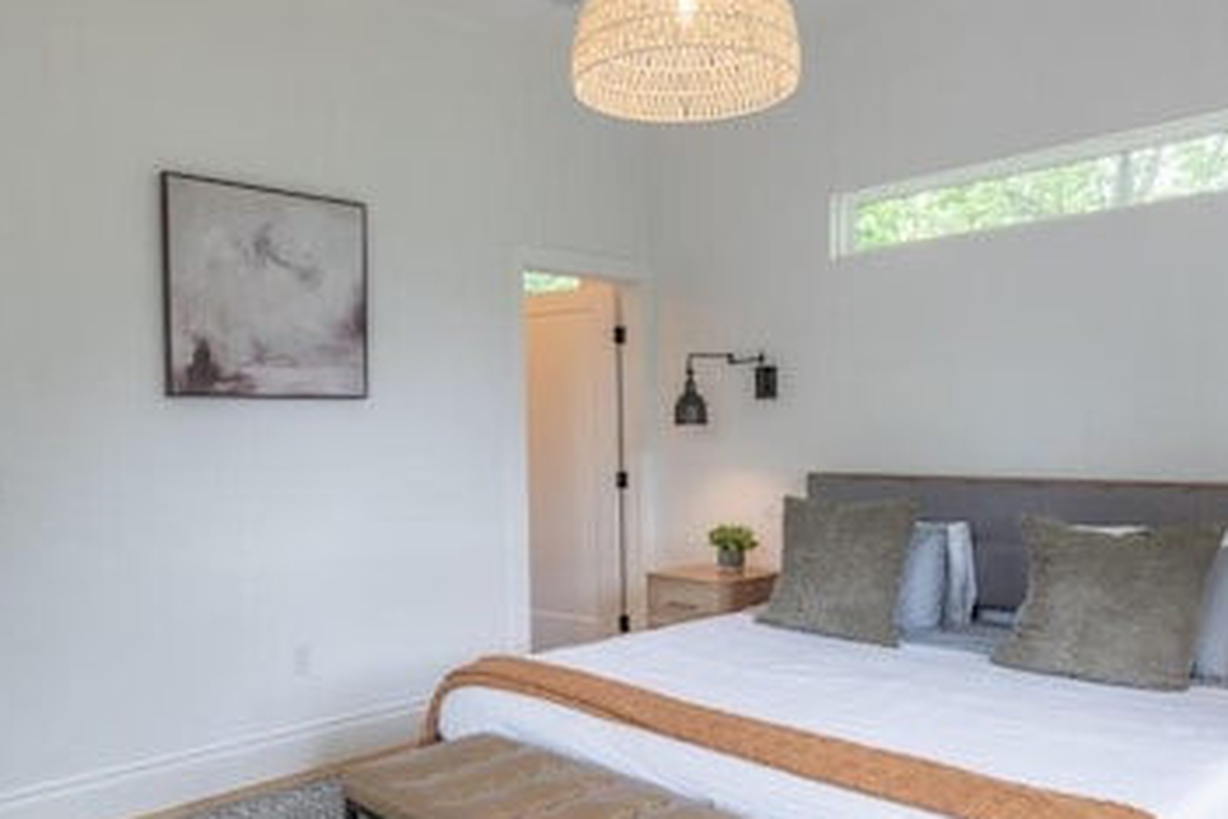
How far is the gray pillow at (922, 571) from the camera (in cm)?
357.0
